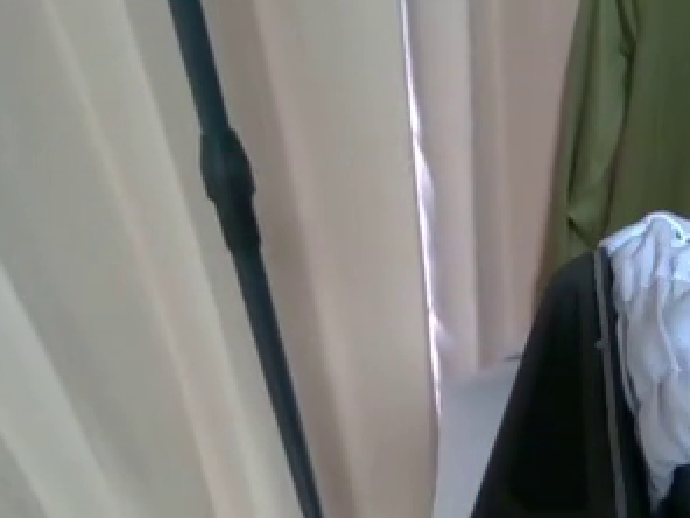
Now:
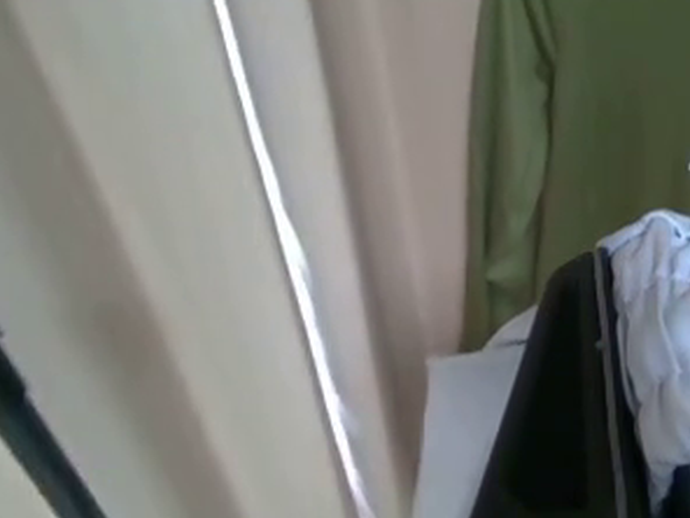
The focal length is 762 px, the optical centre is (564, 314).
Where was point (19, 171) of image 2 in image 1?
[234, 107]
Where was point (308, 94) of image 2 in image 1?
[448, 59]
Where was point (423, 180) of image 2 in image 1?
[522, 136]
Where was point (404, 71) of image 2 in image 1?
[518, 46]
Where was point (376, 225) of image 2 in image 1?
[484, 170]
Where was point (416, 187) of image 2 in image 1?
[516, 142]
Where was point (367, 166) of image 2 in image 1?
[483, 120]
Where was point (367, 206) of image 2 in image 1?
[479, 153]
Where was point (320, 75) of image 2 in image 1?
[459, 45]
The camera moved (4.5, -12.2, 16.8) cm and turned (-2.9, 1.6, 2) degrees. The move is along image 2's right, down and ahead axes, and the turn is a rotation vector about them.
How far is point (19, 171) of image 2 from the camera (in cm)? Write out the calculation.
In image 1: (234, 107)
Lens distortion: small
Without the rotation = (234, 107) rotated by (2.9, -1.6, -2) degrees = (195, 74)
Parallax in x = 195 − 19 = 176 px
Pixels from centre = 195 − 564 = -369 px
Depth = (focal length × move right − pixels from centre × move ahead) ÷ parallax = (762 × 4.5 − (-369) × 16.8) ÷ 176 = (3429 − (-6199.2)) ÷ 176 = 9628.2 ÷ 176 = 54.7 cm
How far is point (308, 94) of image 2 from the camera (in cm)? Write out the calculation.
In image 1: (448, 59)
Lens distortion: small
Without the rotation = (448, 59) rotated by (2.9, -1.6, -2) degrees = (414, 19)
Parallax in x = 414 − 308 = 106 px
Pixels from centre = 414 − 564 = -150 px
Depth = (focal length × move right − pixels from centre × move ahead) ÷ parallax = (762 × 4.5 − (-150) × 16.8) ÷ 106 = (3429 − (-2520)) ÷ 106 = 5949 ÷ 106 = 56.1 cm
